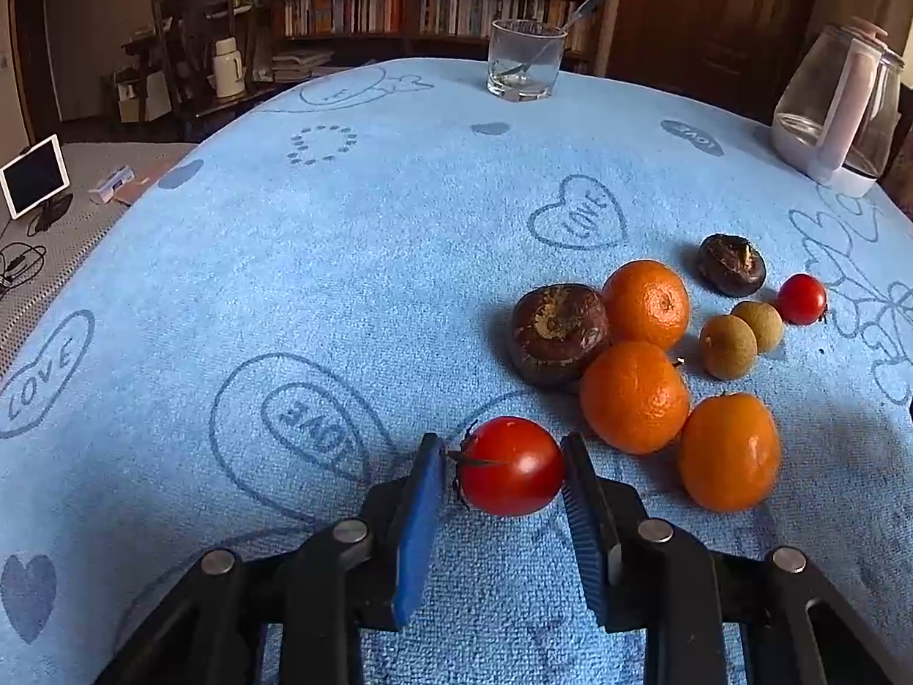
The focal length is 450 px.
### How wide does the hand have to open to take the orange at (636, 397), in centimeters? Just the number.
3.5

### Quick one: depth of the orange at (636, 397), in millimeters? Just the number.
136

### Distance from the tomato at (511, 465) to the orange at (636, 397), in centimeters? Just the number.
5.2

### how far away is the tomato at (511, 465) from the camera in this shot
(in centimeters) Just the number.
10.6

